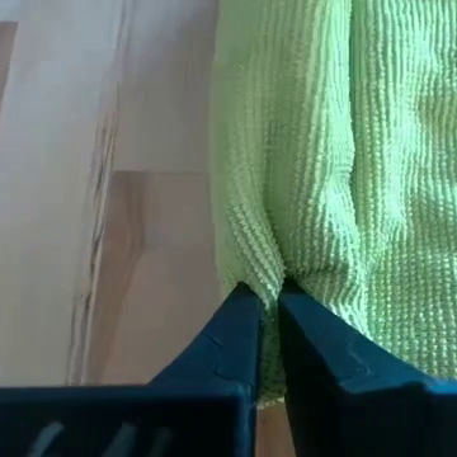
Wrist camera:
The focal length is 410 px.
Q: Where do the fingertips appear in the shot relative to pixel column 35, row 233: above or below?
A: The fingertips appear below pixel column 35, row 233 in the shot.
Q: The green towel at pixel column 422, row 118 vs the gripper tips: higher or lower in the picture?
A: The green towel at pixel column 422, row 118 is higher in the picture.
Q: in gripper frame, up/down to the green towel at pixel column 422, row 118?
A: You need 44 millimeters up.
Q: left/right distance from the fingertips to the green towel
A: 45 millimeters to the right to line up with the green towel.
